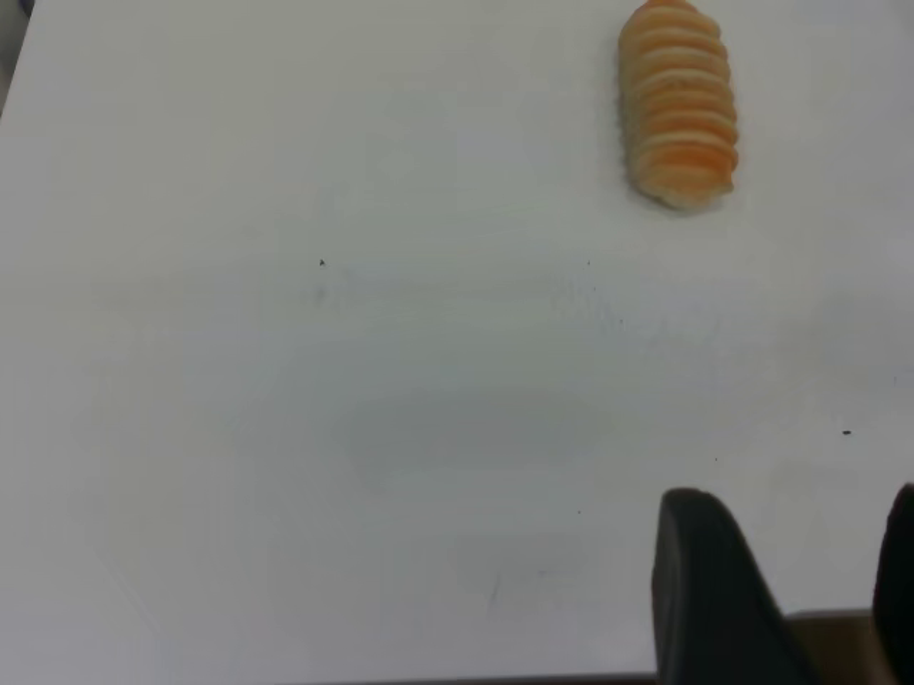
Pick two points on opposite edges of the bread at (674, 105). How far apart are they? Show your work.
True size ≈ 6.7 cm
Endpoints: (619, 112), (733, 98)
Size in pixels = √((733 − 619)² + (112 − 98)²) = 115 px
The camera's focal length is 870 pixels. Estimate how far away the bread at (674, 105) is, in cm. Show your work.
Depth = focal length × true size / size in pixels = 870 × 6.7 / 115 = 50.7 cm
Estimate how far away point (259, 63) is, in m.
0.576
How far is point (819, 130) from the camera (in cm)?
54.4
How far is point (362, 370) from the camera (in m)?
0.477
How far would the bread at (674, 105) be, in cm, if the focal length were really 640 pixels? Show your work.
Depth = focal length × true size / size in pixels = 640 × 6.7 / 115 = 37.3 cm
